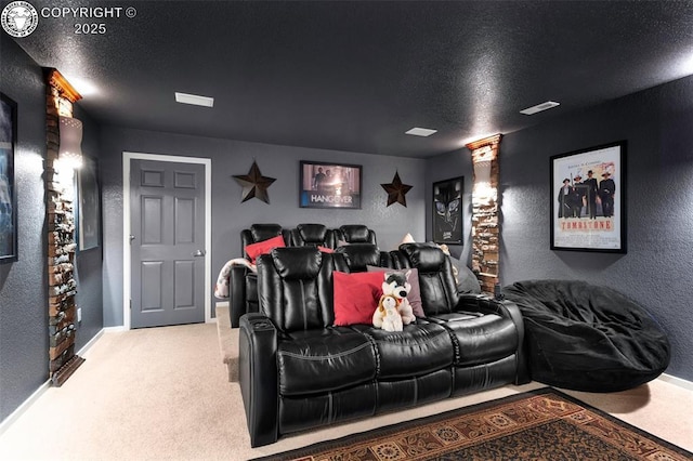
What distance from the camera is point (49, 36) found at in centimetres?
214

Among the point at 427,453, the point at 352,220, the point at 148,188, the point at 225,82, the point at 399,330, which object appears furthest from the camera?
the point at 352,220

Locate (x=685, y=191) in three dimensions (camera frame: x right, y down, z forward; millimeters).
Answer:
(2727, -318, 2699)

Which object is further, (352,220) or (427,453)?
(352,220)

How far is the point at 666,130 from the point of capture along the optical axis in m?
2.82

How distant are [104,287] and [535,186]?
17.4 feet

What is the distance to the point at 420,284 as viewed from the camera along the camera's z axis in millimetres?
3025

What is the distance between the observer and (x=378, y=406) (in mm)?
2131

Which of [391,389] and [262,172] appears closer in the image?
[391,389]

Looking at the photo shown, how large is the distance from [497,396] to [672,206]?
2.15 metres

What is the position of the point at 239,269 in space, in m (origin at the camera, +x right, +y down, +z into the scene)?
(-1.12, 0.41, 3.53)

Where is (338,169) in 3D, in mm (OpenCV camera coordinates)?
(-129, -969, 5320)

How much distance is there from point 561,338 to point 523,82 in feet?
6.79

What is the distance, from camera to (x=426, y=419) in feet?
7.11

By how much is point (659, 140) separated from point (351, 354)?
315 cm

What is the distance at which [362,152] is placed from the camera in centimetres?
544

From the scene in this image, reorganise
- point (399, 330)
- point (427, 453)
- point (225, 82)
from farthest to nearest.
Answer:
point (225, 82) > point (399, 330) > point (427, 453)

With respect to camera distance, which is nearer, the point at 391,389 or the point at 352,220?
the point at 391,389

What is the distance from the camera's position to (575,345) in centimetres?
248

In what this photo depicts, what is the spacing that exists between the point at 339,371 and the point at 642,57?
9.83 feet

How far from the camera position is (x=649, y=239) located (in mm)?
2916

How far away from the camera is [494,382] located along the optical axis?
8.27 ft

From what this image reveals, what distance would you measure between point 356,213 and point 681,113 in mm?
3826
